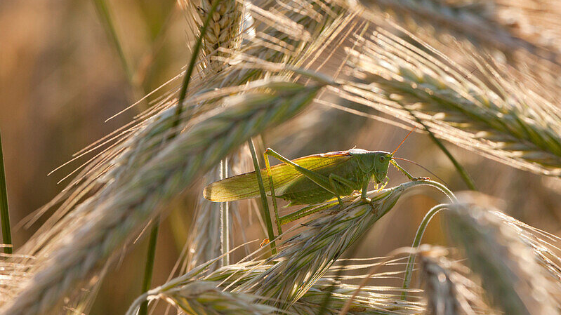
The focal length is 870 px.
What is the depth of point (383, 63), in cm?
17.0
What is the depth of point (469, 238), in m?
0.135
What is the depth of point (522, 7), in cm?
15.6
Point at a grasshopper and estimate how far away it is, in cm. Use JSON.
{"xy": [310, 178], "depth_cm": 23.1}
